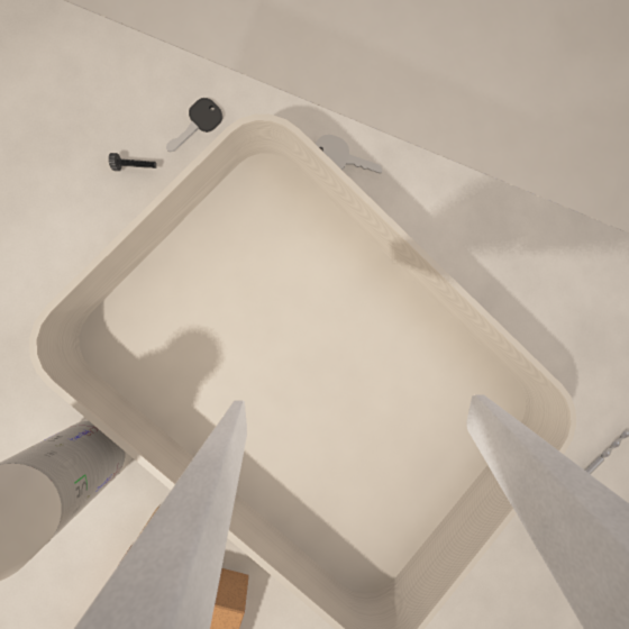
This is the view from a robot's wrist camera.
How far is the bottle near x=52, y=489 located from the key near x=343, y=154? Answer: Approximately 0.273 m.
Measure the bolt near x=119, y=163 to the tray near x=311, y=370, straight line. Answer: Straight line: 0.202 m.
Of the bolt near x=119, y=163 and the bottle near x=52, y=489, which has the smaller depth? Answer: The bottle, it seems.
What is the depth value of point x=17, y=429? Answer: The camera is 0.239 m from point x=17, y=429.
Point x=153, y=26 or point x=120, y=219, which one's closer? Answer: Point x=120, y=219 is closest.
